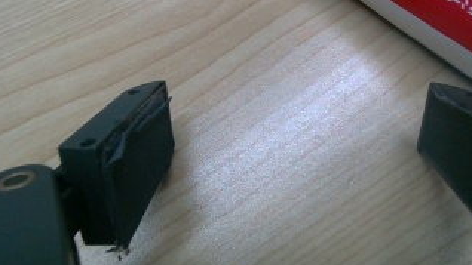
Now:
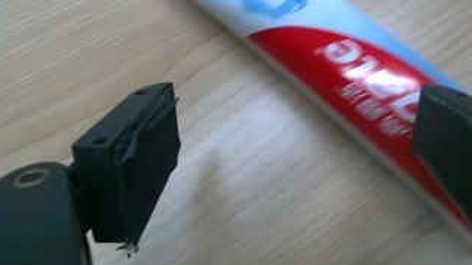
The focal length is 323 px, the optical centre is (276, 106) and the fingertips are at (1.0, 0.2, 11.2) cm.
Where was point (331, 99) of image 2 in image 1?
[430, 12]
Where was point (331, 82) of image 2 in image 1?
out of view
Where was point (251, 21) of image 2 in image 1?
out of view
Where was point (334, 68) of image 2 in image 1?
out of view
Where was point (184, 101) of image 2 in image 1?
[237, 35]
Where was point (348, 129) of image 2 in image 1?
[443, 51]
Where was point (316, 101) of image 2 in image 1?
[404, 22]
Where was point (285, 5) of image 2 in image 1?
out of view
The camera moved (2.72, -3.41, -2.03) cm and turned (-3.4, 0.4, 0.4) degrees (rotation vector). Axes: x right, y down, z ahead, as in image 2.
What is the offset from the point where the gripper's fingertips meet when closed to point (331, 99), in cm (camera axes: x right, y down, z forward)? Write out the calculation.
Match in image 1: (430, 12)
Lens distortion: small
With the camera's turn undone = (430, 12) rotated by (3.4, -0.4, -0.4) degrees = (429, -10)
Shift in y = -10 - 99 = -109 px
Pixels from centre = -10 - 106 = -116 px
Depth = (focal length * move down - pixels from centre * move ahead) / shift = (323 * (-3.41) - (-116) * (-2.03)) / (-109) = (-1101.43 - 235.48) / (-109) = -1336.91 / (-109) = 12.3 cm
Right of the camera = (x - centre x) * depth / focal length = (331 - 276) * 12.3 / 323 = 2.1 cm
Down from the camera = (y - centre y) * depth / focal length = (99 - 106) * 12.3 / 323 = -0.3 cm
Offset = (right, down, depth) - fingertips = (2.1, -0.3, 12.3) - (1.0, 0.2, 11.2) = (1.1, -0.5, 1.1) cm
Would the fingertips close on that exact spot? maybe
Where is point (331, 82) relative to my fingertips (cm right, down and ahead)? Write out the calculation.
Match in image 1: out of view, so can't triangulate
Depth: about 11.7 cm
Right of the camera = (x - centre x) * depth / focal length = (331 - 276) * 11.7 / 323 = 2.0 cm
Down from the camera = (y - centre y) * depth / focal length = (82 - 106) * 11.7 / 323 = -0.9 cm
Offset = (right, down, depth) - fingertips = (2.0, -0.9, 11.7) - (1.0, 0.2, 11.2) = (1.0, -1.1, 0.5) cm
Would the fingertips close on that exact spot? maybe
